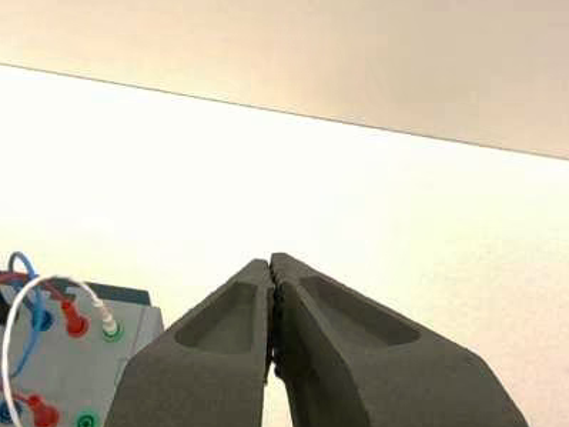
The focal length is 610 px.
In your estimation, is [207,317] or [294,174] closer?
[207,317]

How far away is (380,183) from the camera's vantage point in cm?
53.2

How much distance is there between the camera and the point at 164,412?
0.073 metres

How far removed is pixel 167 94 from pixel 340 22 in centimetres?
18.9

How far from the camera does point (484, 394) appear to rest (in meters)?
0.079

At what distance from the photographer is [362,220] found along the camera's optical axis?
1.670 ft

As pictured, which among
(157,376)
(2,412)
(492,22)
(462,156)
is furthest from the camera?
(462,156)

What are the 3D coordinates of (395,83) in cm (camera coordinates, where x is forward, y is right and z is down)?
(53.2, 9.6, -11.4)

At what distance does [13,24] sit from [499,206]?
0.477m

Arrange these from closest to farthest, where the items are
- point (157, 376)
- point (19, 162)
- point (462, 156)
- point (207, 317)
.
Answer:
1. point (157, 376)
2. point (207, 317)
3. point (19, 162)
4. point (462, 156)

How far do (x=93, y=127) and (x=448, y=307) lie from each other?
13.49 inches

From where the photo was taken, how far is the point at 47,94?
1.865 feet

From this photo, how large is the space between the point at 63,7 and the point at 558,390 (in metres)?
0.506

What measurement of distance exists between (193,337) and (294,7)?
0.440m

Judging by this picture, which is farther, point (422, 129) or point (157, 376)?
point (422, 129)

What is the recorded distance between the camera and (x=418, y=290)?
477 mm

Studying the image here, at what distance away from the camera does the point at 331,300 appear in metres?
0.111

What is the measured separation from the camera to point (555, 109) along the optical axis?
1.727ft

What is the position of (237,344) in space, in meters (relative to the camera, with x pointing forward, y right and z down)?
(0.092, -0.007, 0.020)

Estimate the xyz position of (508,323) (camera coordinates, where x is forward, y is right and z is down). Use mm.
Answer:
(467, 163, 80)

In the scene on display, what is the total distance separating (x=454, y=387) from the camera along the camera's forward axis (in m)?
0.080

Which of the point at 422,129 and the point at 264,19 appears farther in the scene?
the point at 422,129

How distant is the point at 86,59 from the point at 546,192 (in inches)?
17.32
